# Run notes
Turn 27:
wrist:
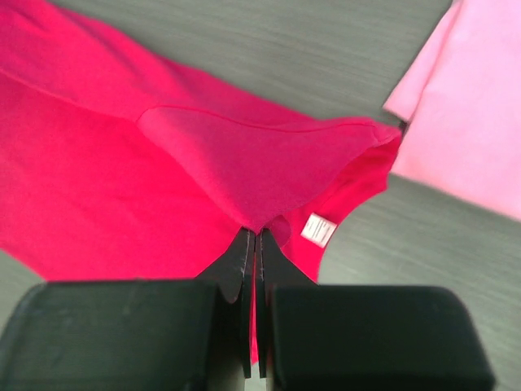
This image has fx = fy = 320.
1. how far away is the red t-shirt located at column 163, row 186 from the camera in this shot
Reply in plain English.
Roughly 38.1 cm.
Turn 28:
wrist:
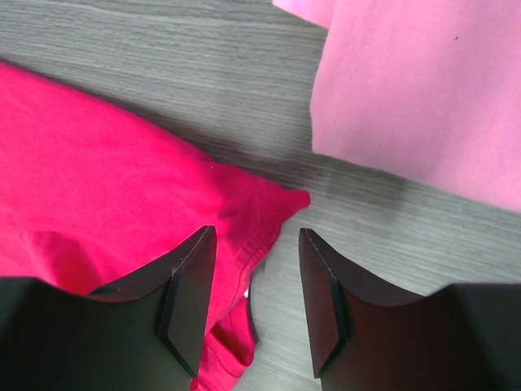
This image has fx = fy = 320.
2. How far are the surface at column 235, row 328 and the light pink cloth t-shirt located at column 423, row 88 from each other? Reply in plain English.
roughly 19.1 cm
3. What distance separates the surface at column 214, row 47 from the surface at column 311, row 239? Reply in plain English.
Around 10.7 cm, point to point.
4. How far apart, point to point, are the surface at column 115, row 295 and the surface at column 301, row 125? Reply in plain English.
The distance is about 11.8 cm.
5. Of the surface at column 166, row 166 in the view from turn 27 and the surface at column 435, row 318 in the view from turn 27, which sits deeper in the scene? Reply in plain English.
The surface at column 166, row 166 in the view from turn 27 lies farther out.
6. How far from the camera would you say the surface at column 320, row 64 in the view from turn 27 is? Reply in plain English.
The depth is 34.8 cm.
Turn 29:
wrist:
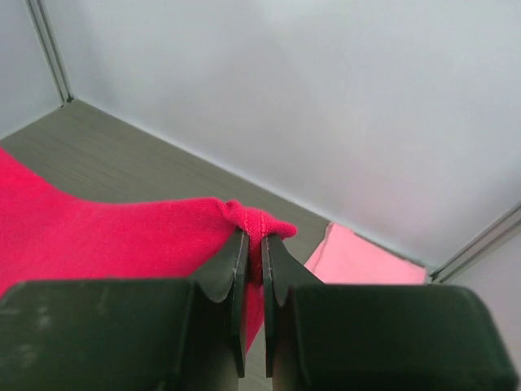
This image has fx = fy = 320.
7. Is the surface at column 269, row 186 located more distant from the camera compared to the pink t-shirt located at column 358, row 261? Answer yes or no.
yes
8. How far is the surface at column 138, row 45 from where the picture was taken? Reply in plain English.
Looks like 75.3 cm.
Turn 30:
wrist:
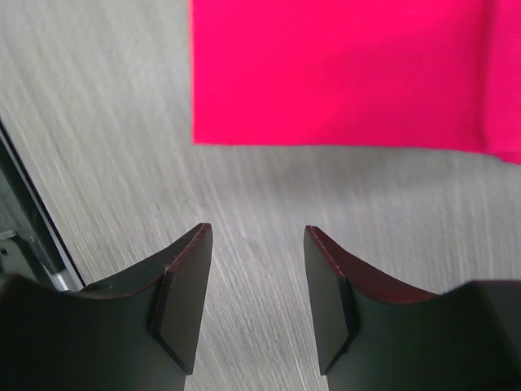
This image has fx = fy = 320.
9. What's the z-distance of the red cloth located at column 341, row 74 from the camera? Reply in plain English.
Close to 18.4 cm.
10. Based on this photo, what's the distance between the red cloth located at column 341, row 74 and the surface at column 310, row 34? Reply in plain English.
2.9 cm
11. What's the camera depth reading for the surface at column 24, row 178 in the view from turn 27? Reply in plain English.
Around 42.5 cm.
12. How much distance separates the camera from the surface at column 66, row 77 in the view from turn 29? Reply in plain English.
Roughly 95.5 cm from the viewpoint.
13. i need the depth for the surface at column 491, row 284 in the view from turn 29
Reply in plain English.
Around 57.9 cm.
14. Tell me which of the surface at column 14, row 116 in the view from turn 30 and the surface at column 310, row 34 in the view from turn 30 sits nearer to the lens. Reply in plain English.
The surface at column 310, row 34 in the view from turn 30, it seems.
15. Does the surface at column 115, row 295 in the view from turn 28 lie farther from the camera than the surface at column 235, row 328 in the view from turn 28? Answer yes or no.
no
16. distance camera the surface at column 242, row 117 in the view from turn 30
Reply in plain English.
The surface at column 242, row 117 in the view from turn 30 sits about 20.0 cm away.
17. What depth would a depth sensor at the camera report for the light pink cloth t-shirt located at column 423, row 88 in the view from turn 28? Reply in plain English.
The light pink cloth t-shirt located at column 423, row 88 in the view from turn 28 sits about 11.0 cm away.
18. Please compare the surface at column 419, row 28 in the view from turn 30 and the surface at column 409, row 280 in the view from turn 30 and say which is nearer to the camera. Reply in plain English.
The surface at column 419, row 28 in the view from turn 30 is nearer the lens.
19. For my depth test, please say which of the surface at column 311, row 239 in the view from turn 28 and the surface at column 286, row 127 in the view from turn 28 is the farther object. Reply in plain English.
That's the surface at column 286, row 127 in the view from turn 28.
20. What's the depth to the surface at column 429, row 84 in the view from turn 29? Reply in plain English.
About 52.1 cm.
